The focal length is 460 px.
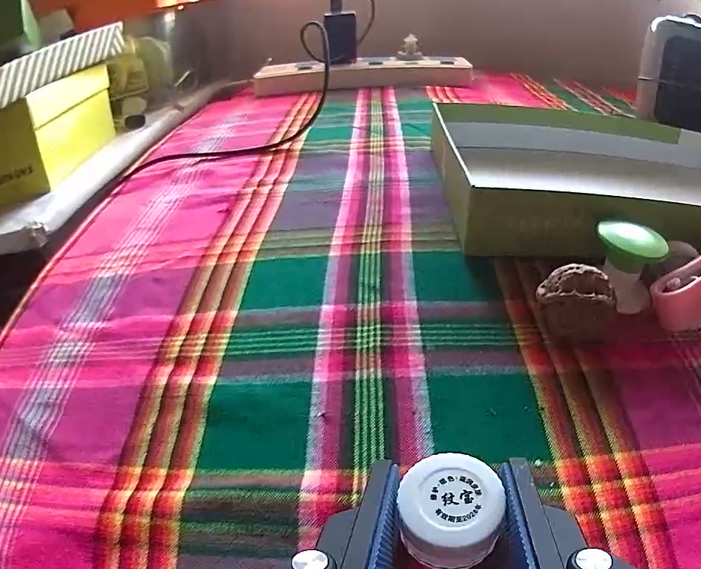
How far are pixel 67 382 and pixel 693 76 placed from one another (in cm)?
51.8

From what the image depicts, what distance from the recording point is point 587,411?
134mm

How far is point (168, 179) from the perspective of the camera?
0.325m

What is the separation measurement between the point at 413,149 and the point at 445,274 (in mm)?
152

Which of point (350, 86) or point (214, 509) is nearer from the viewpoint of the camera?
point (214, 509)

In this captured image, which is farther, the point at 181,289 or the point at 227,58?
the point at 227,58

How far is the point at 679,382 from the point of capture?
13.8 cm

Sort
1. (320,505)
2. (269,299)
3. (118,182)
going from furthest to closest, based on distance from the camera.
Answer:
(118,182) → (269,299) → (320,505)

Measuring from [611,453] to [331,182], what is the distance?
0.223 meters

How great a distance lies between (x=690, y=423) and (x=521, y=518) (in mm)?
93

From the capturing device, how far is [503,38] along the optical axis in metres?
0.613

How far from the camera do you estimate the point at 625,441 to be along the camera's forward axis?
12.2cm

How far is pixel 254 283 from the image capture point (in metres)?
0.207

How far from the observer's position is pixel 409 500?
0.100 metres

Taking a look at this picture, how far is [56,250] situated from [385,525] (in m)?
0.281

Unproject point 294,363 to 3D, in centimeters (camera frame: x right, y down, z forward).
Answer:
(-2.1, 2.8, 16.6)

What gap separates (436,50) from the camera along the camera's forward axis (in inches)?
25.21

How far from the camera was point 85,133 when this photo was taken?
16.36 inches

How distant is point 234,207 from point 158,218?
0.051 metres

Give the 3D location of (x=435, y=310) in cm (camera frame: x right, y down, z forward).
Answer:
(3.4, 1.0, 18.2)

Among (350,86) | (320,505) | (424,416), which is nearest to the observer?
(320,505)

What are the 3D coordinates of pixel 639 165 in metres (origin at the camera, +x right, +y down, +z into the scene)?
(0.212, -0.100, 0.296)

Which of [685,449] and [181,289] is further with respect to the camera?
[181,289]
